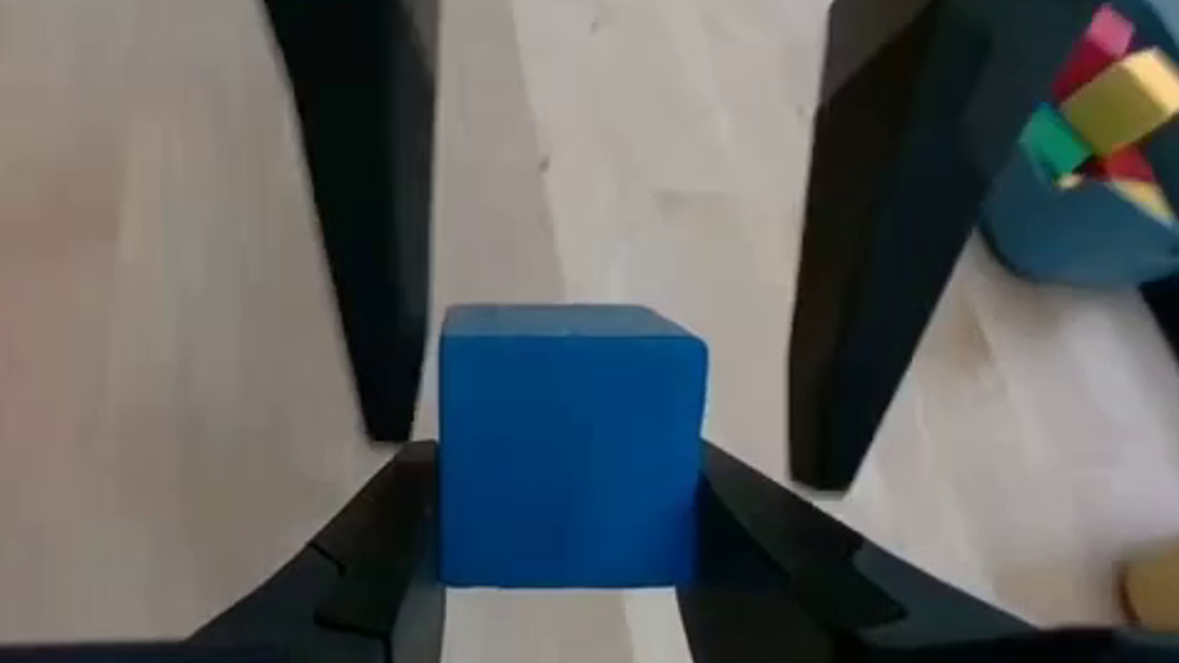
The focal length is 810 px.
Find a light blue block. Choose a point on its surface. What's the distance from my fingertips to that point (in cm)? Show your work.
Where the fingertips would meet: at (561, 472), depth ≈ 10.9 cm
Light blue block: at (569, 380), depth ≈ 9.2 cm
Ahead = object depth - fingertip depth = 9.2 - 10.9 = -1.7 cm
Right of the fingertips ≈ -0.1 cm
Down from the fingertips ≈ -1.3 cm
Distance = √(ahead² + right² + down²) = √((-1.7)² + (-0.1)² + (-1.3)²) = 2.1 cm
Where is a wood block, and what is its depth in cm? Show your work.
Position in the image: (1140, 93)
Edge pixels: (1106, 69), (1150, 132)
Apparent size = √((1150 - 1106)² + (132 - 69)²) = 77 px
Physical size ≈ 3.2 cm
Depth = focal length · physical size / apparent size = 810 · 3.2 / 77 = 33.7 cm
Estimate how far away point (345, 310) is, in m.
0.093
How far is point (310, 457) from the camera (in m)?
0.221
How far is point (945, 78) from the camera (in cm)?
8.2
